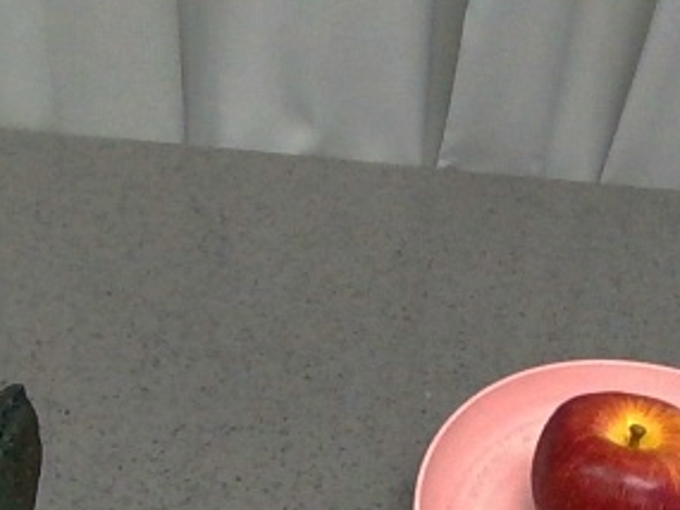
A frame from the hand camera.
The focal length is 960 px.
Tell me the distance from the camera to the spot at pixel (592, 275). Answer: 638 mm
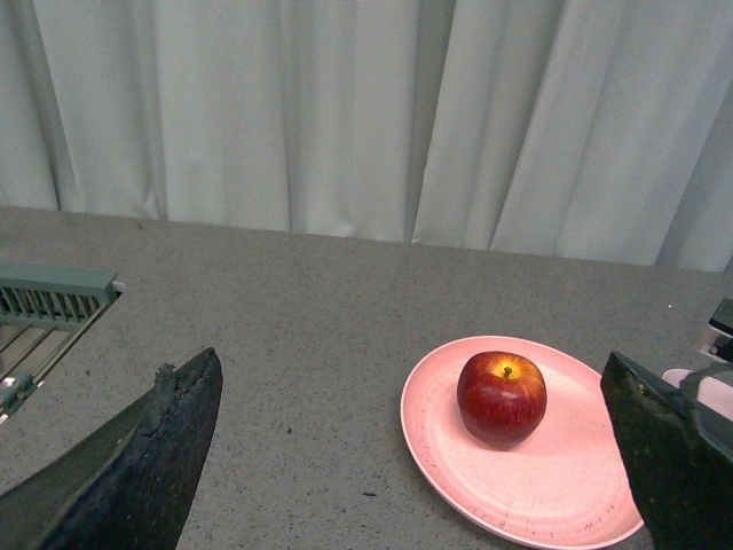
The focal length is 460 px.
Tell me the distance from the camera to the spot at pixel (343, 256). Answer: 700 mm
